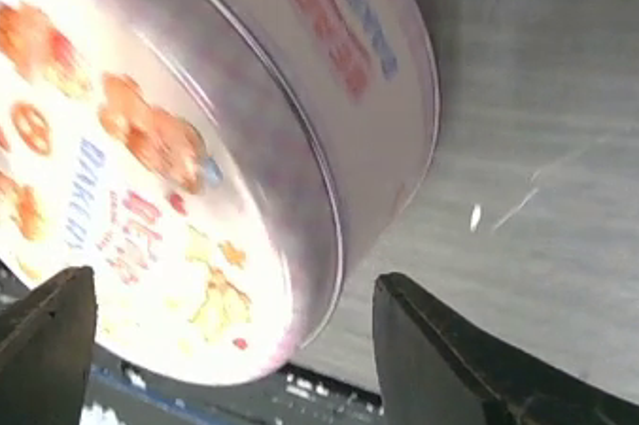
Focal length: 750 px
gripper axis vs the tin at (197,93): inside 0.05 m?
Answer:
yes
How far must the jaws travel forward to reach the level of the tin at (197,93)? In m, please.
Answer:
0.02
